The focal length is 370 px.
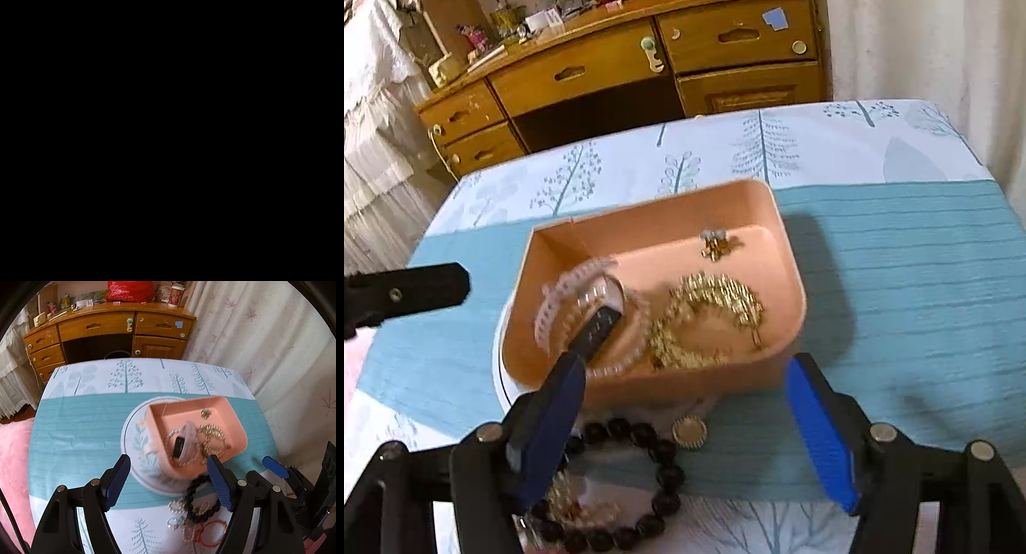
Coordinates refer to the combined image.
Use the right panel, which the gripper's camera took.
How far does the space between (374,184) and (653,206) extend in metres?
1.40

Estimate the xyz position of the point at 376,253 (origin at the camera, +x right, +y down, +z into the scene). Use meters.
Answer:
(-1.445, -0.095, 1.285)

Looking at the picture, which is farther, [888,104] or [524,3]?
[524,3]

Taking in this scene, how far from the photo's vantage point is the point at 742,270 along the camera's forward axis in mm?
249

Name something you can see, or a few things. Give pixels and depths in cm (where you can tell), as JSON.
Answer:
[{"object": "pink tray", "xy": [781, 268]}, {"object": "worktop", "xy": [956, 268], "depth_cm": 20.2}]

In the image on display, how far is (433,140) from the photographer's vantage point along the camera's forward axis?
95.1 centimetres

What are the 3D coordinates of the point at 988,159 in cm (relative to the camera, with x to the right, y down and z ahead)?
(28.7, -10.7, 24.6)

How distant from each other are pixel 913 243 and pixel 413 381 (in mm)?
435

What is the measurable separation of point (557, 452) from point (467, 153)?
1209mm

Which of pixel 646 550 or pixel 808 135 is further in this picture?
pixel 808 135

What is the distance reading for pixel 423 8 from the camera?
763 millimetres

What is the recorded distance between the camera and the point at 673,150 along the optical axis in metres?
0.36

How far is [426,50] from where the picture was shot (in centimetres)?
88.0

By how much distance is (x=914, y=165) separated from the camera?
266 millimetres

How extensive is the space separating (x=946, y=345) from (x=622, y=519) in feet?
0.69

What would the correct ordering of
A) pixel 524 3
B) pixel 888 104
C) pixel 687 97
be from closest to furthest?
pixel 888 104, pixel 687 97, pixel 524 3

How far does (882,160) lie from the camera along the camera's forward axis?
0.28 m

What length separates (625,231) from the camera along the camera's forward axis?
26.8 centimetres
